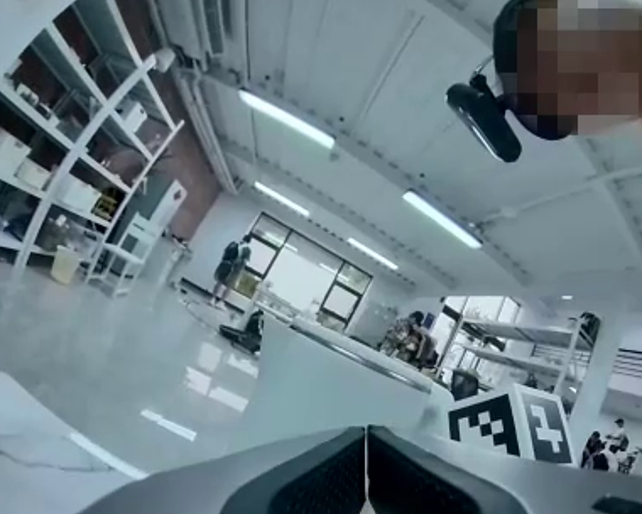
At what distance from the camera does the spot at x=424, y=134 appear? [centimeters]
About 245.3 cm.
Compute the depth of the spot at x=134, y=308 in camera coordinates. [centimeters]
Approximately 254.4 cm.
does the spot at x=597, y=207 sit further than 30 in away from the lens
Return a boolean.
True
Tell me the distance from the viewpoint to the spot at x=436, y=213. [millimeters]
Roughly 2886 mm from the viewpoint.
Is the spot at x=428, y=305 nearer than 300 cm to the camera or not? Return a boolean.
False
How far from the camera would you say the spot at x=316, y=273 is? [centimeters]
567.7 cm or so.
